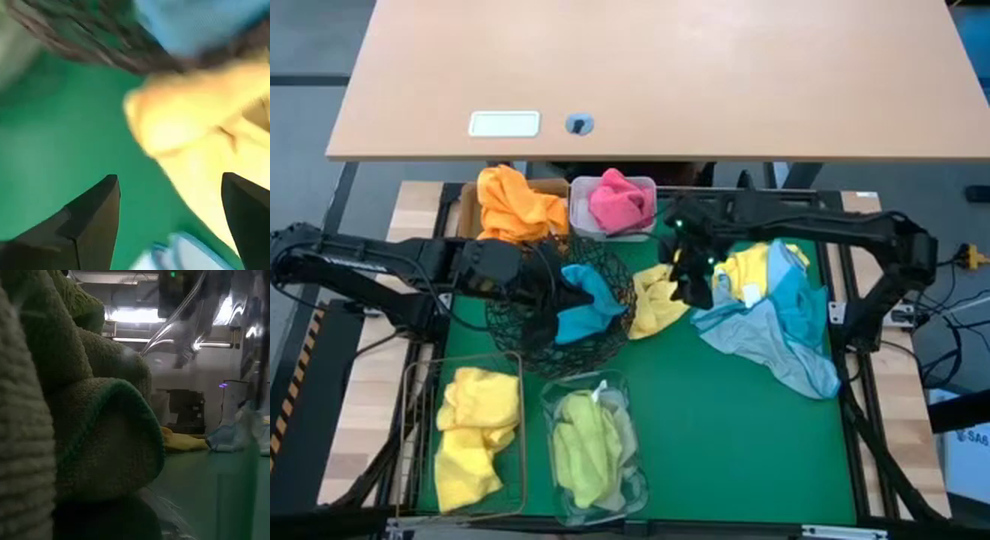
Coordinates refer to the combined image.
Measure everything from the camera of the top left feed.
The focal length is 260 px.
### What forward distance along the gripper's axis separates the fingertips from the yellow towel seen at (250,145) (millimeters)? Roughly is fine.
111 mm

### how far left-right is the yellow towel seen at (250,145) relative to the hand
Answer in millimeters. Roughly is fine.
right 80 mm

